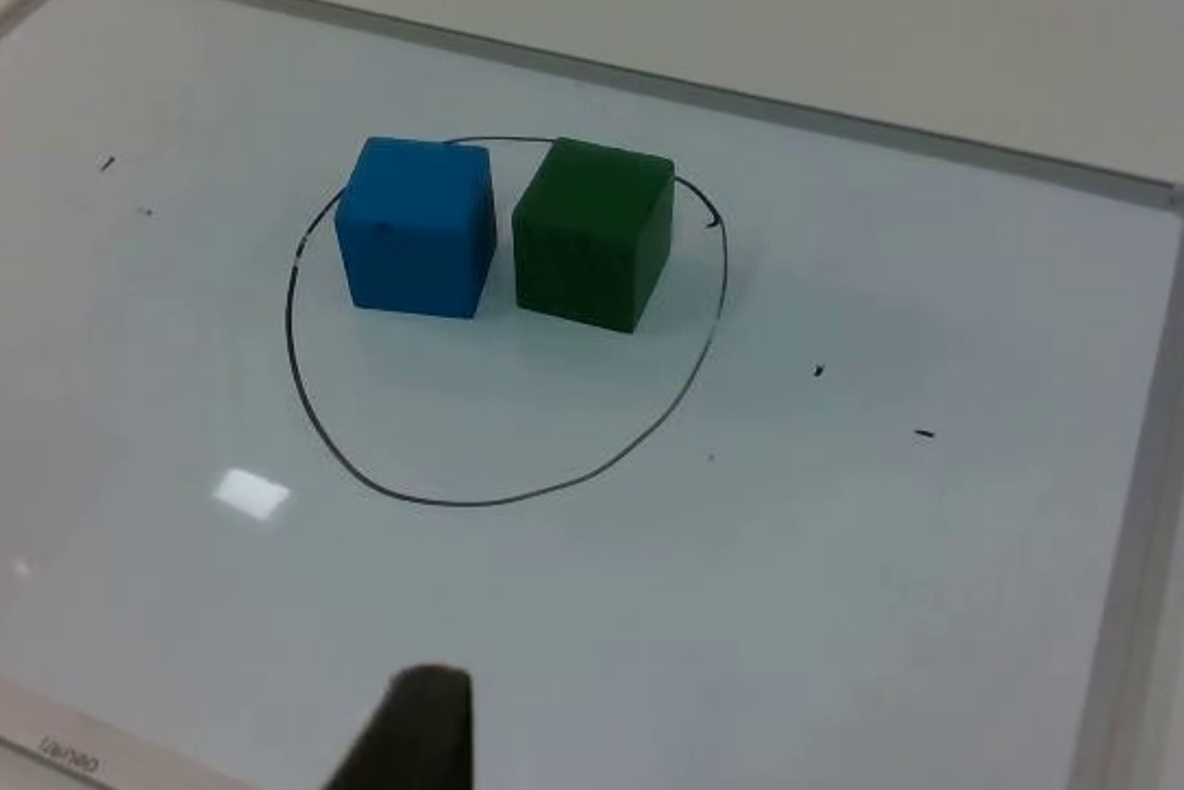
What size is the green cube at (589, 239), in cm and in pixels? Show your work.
Actual span ≈ 6.7 cm
Edges: (574, 319), (608, 149)
Span in pixels = √((608 − 574)² + (319 − 149)²) = 173 px
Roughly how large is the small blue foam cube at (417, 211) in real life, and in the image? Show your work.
Actual span ≈ 6.6 cm
Edges: (407, 312), (424, 143)
Span in pixels = √((424 − 407)² + (312 − 143)²) = 170 px
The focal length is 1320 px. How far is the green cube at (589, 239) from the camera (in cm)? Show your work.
Depth = focal length × actual span / span in pixels = 1320 × 6.7 / 173 = 51.1 cm
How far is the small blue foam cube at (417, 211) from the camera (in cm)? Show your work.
Depth = focal length × actual span / span in pixels = 1320 × 6.6 / 170 = 51.2 cm
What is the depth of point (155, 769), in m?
0.407
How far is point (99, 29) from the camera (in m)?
0.674
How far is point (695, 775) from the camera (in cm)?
39.5
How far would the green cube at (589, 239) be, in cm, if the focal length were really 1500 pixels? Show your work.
Depth = focal length × actual span / span in pixels = 1500 × 6.7 / 173 = 58.1 cm
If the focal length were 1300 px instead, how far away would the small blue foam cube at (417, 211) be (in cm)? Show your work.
Depth = focal length × actual span / span in pixels = 1300 × 6.6 / 170 = 50.5 cm
